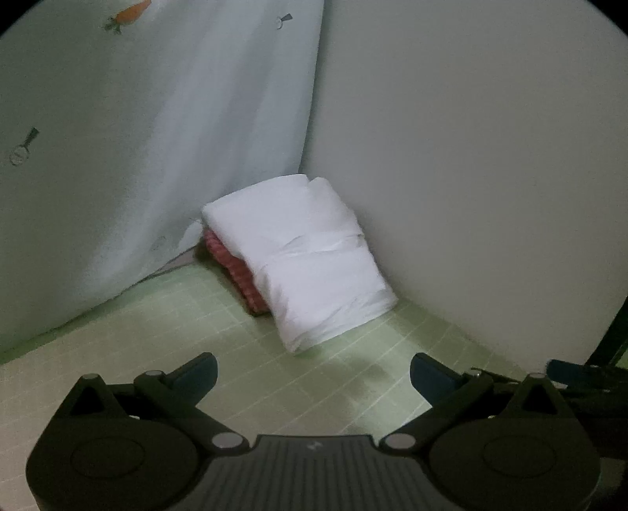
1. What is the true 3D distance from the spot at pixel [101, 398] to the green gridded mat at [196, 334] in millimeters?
380
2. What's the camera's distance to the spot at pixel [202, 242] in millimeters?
542
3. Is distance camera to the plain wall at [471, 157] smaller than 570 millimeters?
Yes
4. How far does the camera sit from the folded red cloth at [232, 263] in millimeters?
460
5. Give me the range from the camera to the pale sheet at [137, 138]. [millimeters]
336
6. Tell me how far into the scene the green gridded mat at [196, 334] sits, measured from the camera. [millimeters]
425
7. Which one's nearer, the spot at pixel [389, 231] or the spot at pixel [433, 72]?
spot at pixel [433, 72]
